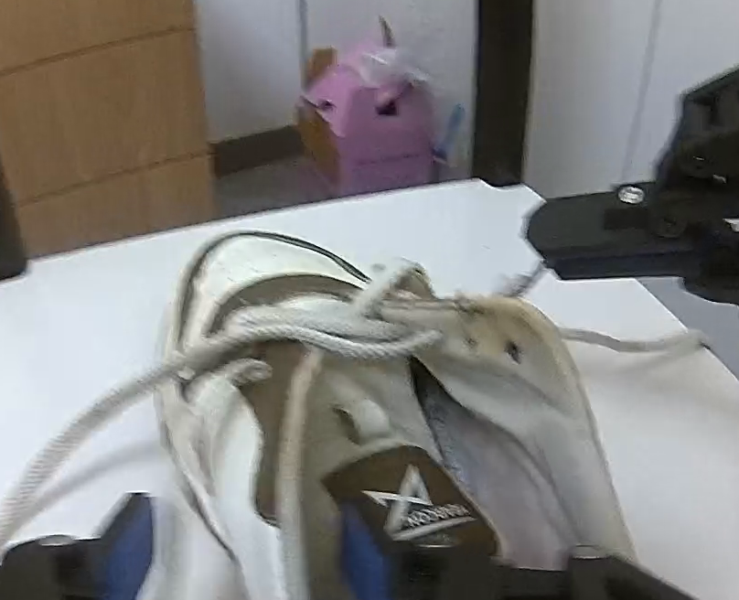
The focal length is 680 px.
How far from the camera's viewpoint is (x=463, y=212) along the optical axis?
1.340ft

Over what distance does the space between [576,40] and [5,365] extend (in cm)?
59.6

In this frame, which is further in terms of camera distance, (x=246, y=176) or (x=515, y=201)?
(x=246, y=176)

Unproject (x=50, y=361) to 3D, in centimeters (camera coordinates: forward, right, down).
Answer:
(29.3, -14.7, 2.8)

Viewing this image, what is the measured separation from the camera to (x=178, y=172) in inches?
27.98

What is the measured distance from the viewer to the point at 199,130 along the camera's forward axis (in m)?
0.697

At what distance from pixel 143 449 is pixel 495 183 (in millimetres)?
284

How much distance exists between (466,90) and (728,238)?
68.0 cm

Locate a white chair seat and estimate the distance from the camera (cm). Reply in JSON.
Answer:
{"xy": [70, 331], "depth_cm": 31.0}

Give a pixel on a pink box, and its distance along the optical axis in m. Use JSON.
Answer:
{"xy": [379, 119], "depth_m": 0.830}

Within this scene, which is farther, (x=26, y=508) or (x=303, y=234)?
(x=303, y=234)

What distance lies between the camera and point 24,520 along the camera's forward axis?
223 mm

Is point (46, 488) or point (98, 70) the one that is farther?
point (98, 70)

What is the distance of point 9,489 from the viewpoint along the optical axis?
23.4cm

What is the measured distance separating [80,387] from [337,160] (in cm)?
63.3

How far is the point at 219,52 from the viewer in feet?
3.681

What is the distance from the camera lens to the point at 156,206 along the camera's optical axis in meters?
0.720

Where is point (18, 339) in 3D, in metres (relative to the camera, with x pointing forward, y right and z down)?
(0.304, -0.171, 0.018)

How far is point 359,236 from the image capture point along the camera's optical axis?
0.381 metres
